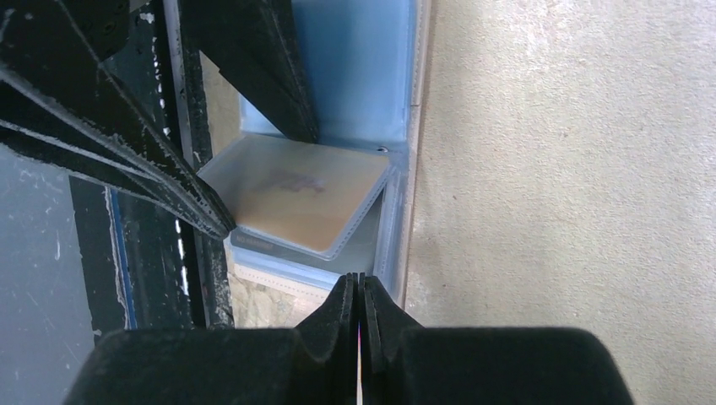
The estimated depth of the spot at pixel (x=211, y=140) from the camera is 22 centimeters.
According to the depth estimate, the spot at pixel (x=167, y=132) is 23 centimeters from the camera.
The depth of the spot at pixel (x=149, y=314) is 26 centimeters.
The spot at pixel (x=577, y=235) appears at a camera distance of 14 centimeters.
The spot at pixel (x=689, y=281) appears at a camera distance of 13 centimeters.
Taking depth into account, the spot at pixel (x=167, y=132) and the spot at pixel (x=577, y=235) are 23 centimeters apart.
